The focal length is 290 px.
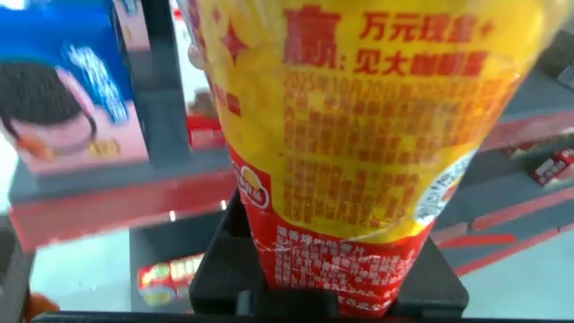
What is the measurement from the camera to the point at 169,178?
10.76 inches

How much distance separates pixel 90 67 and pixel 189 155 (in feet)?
0.37

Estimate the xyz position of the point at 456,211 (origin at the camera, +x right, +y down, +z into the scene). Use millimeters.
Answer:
(478, 136, 855)

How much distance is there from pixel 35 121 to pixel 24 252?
0.12 m

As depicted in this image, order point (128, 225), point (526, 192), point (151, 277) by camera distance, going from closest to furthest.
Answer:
point (128, 225)
point (151, 277)
point (526, 192)

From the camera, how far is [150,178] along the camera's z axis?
267 mm

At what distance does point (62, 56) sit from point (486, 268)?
1.57 m

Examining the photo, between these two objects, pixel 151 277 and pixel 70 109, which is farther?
pixel 151 277

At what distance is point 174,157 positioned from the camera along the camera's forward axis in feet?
0.94

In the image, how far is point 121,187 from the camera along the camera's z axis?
25.9 centimetres

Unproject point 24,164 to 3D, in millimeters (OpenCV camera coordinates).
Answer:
(-228, 1, 251)

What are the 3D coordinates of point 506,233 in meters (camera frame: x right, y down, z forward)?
(0.901, 0.293, 1.243)

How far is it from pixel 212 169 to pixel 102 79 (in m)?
0.12

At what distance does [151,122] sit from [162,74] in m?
0.10

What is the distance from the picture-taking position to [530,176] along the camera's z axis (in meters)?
1.03

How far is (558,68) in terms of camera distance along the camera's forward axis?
0.59 meters

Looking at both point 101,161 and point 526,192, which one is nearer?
point 101,161

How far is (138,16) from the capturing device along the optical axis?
0.37 meters

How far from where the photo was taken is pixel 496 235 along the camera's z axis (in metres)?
1.24

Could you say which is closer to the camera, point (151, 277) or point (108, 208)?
point (108, 208)

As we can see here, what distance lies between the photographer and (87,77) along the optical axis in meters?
0.21

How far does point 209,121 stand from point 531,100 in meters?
0.58

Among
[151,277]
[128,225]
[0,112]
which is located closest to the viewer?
[0,112]
